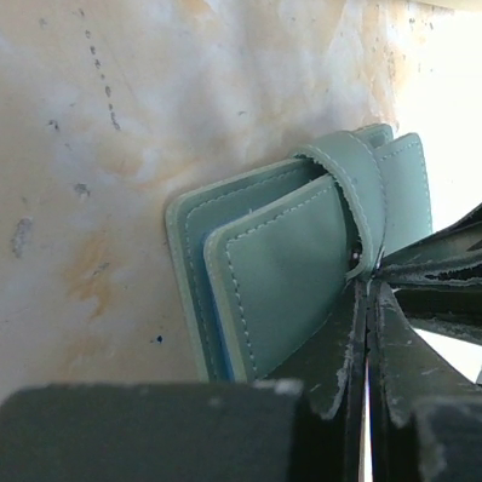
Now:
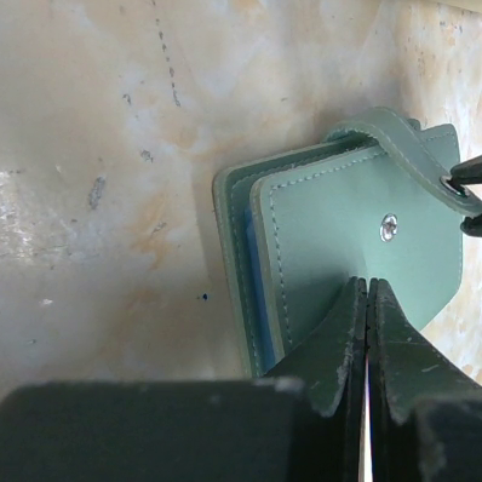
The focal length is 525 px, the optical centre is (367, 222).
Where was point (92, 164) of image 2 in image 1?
[14, 204]
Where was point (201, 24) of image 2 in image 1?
[141, 35]
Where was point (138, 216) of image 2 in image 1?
[75, 258]
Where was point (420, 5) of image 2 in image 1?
[389, 2]
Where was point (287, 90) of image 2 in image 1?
[245, 102]
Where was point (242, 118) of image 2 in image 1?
[195, 137]
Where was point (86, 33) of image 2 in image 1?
out of view
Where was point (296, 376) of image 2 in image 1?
on the gripper
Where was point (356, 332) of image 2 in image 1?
on the gripper
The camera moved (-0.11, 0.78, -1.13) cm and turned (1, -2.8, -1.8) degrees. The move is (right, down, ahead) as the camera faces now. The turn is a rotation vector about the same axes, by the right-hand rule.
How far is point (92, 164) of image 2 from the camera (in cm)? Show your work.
In image 1: (14, 204)
Lens distortion: small
Without the rotation = (14, 204) rotated by (-1, 2.8, 1.8) degrees = (51, 203)
Shift in x = 51 − 92 = -41 px
Pixels from centre = 51 − 367 = -316 px
Depth = (focal length × move right − pixels from centre × move ahead) / shift = (525 × (-0.11) − (-316) × (-1.13)) / (-41) = (-57.75 − 357.08) / (-41) = -414.83 / (-41) = 10.1 cm
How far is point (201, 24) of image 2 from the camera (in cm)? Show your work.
In image 1: (141, 35)
Lens distortion: small
Without the rotation = (141, 35) rotated by (-1, 2.8, 1.8) degrees = (178, 42)
Shift in x = 178 − 201 = -23 px
Pixels from centre = 178 − 367 = -189 px
Depth = (focal length × move right − pixels from centre × move ahead) / shift = (525 × (-0.11) − (-189) × (-1.13)) / (-23) = (-57.75 − 213.57) / (-23) = -271.32 / (-23) = 11.8 cm
